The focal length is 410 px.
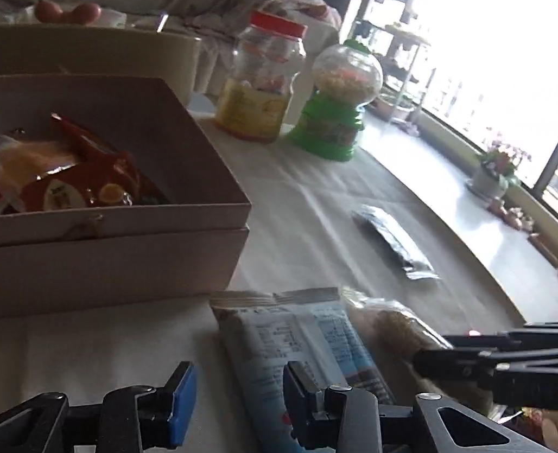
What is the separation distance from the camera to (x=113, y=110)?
12.76 inches

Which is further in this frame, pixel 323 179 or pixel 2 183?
pixel 323 179

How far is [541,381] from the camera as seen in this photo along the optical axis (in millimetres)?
140

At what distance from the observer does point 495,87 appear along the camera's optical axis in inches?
103.30

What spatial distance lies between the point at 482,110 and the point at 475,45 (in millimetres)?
522

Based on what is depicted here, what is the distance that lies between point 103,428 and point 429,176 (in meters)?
2.586

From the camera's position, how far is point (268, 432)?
16.4cm

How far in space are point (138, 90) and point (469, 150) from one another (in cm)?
292.8

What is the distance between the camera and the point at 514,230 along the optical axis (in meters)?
2.305

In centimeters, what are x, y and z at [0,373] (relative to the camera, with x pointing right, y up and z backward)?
(-13.3, -6.8, -15.1)

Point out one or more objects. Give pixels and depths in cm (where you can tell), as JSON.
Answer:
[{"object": "open pink box", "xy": [63, 240], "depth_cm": 17.0}, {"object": "green candy dispenser", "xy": [340, 99], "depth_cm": 48.1}, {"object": "red-lidded jar", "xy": [264, 77], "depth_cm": 43.4}, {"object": "blue snack packet", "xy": [291, 343], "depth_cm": 19.1}, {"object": "clear bag", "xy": [394, 327]}, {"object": "dark packet", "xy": [394, 240], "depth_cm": 37.5}]

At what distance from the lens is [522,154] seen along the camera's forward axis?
2504mm

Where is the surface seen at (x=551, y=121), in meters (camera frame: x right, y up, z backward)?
(1.902, 0.781, -2.288)

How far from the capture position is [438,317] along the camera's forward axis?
30.9 cm

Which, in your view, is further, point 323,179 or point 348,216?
point 323,179

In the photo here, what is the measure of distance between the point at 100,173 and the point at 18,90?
0.144 meters

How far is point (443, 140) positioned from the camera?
297.7 cm

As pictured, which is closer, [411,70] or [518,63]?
[518,63]
